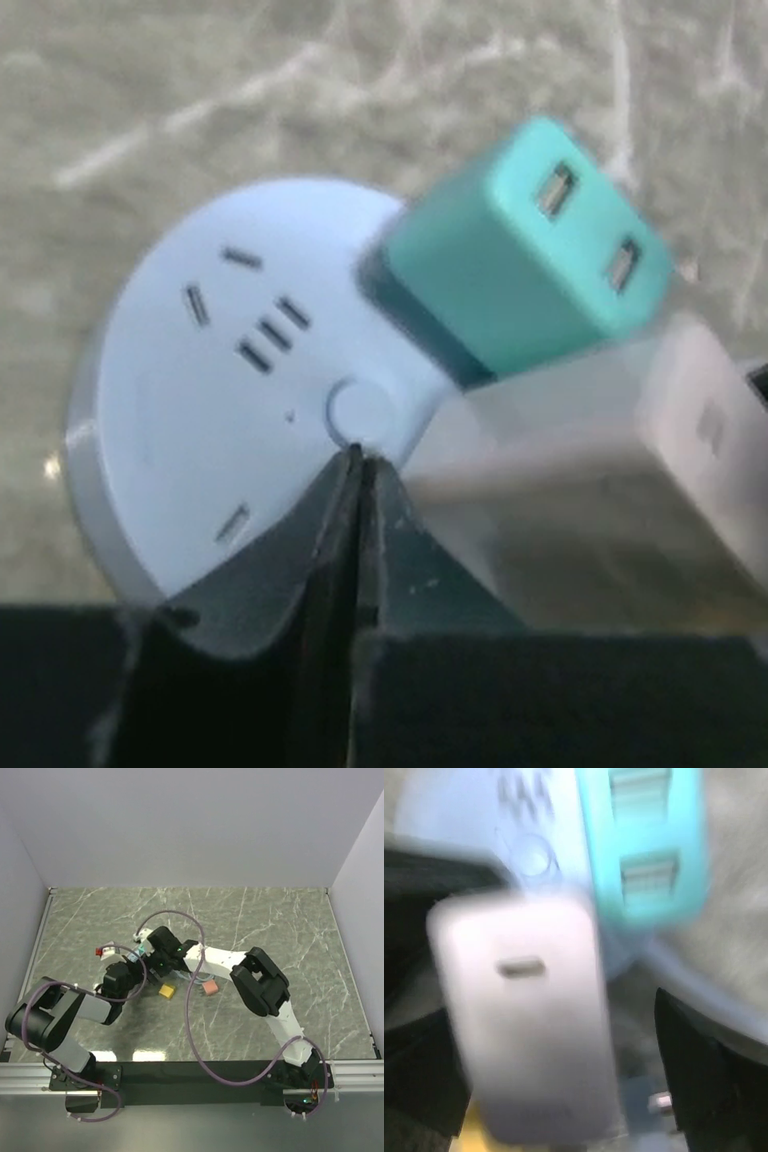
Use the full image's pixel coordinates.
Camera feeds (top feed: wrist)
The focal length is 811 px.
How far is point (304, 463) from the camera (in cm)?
14.3
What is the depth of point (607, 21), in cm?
28.0
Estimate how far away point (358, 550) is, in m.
0.10
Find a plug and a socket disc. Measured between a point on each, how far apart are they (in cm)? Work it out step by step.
Plug: at (519, 265), depth ≈ 13.7 cm
Socket disc: at (223, 372), depth ≈ 14.0 cm
Difference across the image ≈ 5.4 cm
Depth difference = 14.0 - 13.7 = 0.3 cm
Distance = √(difference across the image² + depth difference²) = √(5.4² + 0.3²) = 5.4 cm
